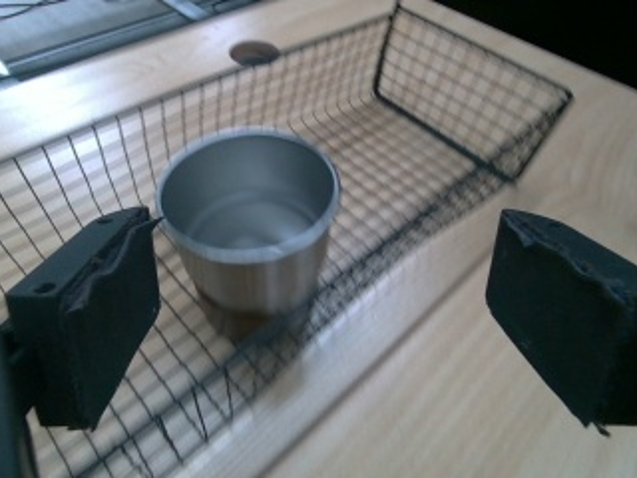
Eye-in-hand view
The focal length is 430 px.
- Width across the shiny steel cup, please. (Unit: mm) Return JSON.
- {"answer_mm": 76}
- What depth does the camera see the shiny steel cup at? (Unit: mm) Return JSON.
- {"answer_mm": 231}
